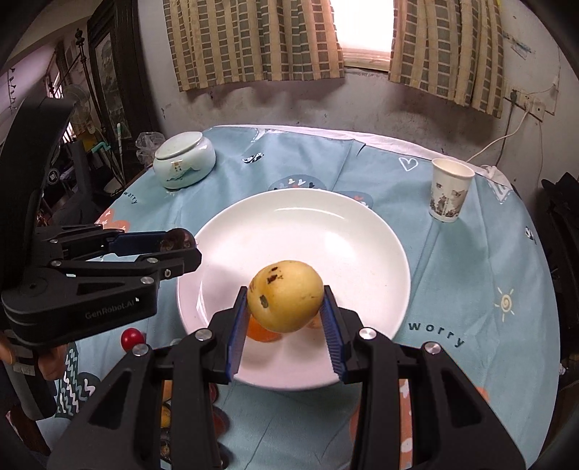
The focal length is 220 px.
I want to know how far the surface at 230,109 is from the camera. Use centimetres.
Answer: 104.2 cm, roughly.
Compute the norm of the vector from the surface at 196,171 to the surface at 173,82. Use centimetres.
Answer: About 116.0 cm.
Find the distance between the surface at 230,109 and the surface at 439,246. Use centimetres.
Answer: Around 117.8 cm, point to point.
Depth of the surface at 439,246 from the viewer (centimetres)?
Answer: 25.1 cm or so.
